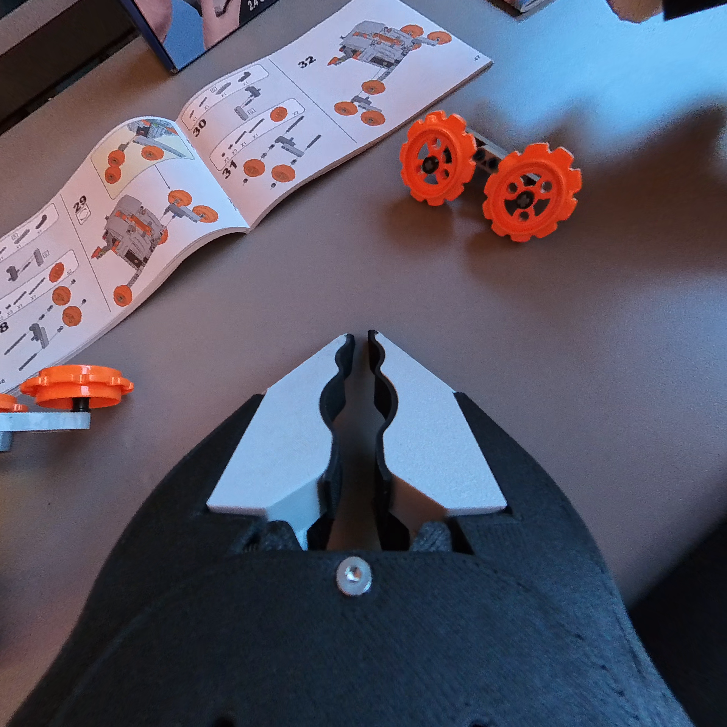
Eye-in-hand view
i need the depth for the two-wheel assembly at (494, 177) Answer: I'd estimate 142 mm.
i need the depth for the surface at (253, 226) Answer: I'd estimate 186 mm.
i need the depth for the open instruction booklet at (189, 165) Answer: I'd estimate 198 mm.
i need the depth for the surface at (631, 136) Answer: I'd estimate 162 mm.
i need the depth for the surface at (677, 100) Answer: I'd estimate 163 mm.
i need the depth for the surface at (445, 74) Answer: I'd estimate 193 mm.
